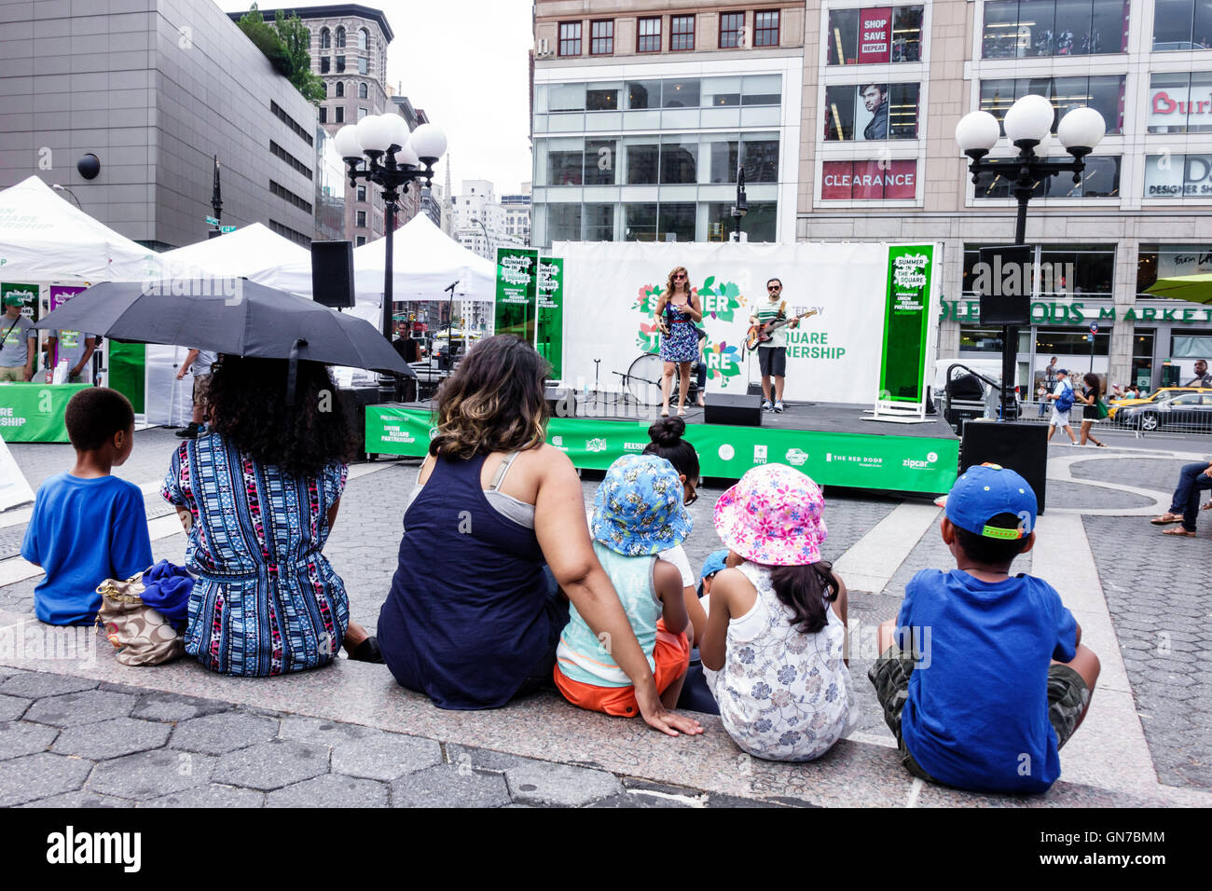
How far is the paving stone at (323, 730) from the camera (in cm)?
279.3
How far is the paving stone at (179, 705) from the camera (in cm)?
294.1
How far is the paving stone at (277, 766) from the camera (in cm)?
256.6
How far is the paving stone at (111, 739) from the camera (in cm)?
270.9
